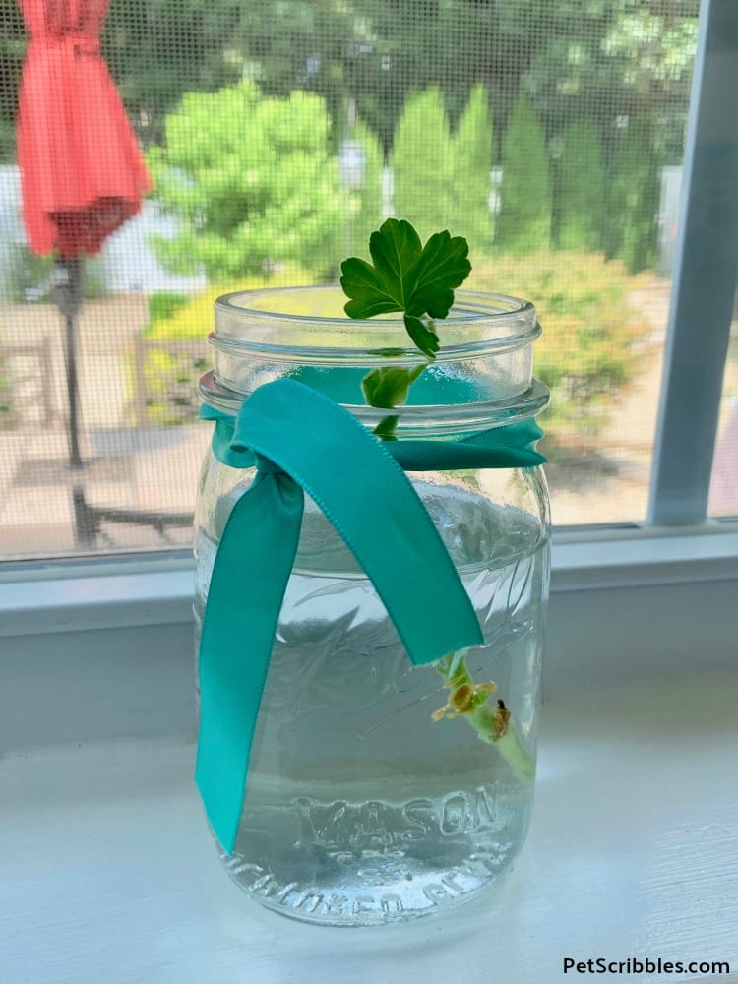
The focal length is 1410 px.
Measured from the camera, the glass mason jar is 0.313 meters away.
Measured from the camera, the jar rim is 0.284 meters away.
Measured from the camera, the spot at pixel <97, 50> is 0.337 meters away.
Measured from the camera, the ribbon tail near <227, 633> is 0.273 meters away.
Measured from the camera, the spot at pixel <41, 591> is 0.354 meters away.
